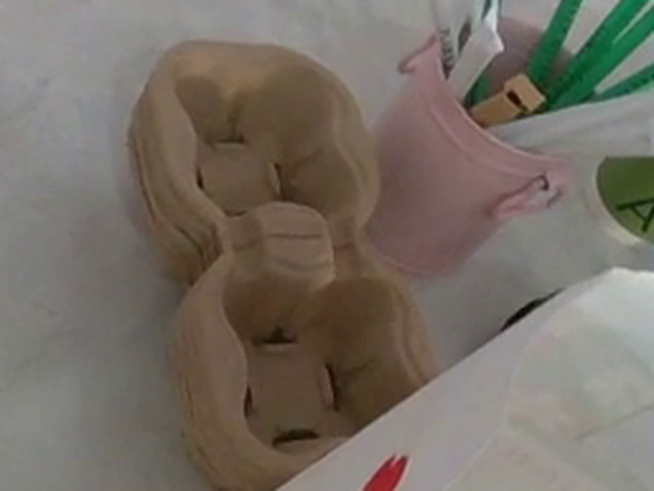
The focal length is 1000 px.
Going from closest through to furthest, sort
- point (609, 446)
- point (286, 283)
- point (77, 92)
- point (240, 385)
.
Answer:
point (609, 446)
point (240, 385)
point (286, 283)
point (77, 92)

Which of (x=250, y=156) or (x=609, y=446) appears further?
(x=250, y=156)

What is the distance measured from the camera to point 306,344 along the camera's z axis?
45.6 cm

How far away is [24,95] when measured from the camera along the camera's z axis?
516 mm

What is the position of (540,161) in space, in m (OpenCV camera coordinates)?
(0.100, -0.039, 0.491)

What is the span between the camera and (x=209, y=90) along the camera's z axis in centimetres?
47.5

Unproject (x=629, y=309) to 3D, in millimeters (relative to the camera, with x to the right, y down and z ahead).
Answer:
(66, 14, 230)

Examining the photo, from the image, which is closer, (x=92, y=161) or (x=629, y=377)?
(x=629, y=377)

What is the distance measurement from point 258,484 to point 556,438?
142 mm

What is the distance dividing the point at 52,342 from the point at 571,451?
25.9 cm

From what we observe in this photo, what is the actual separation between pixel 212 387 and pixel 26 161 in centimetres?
18.3

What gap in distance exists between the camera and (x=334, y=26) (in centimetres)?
65.0

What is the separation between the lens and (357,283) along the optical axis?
0.447m

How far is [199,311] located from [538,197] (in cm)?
20.5

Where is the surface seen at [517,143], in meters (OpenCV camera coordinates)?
(0.088, -0.047, 0.485)

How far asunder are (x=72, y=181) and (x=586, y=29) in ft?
1.437

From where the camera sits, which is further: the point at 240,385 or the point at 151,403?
the point at 151,403

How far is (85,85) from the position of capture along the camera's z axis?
53.8 cm

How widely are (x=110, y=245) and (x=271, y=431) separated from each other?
13.2cm

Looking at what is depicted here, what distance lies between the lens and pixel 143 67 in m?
0.563

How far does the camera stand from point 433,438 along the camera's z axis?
0.708 feet

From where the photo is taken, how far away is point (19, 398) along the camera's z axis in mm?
430

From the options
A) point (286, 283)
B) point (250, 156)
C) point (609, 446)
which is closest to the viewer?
point (609, 446)
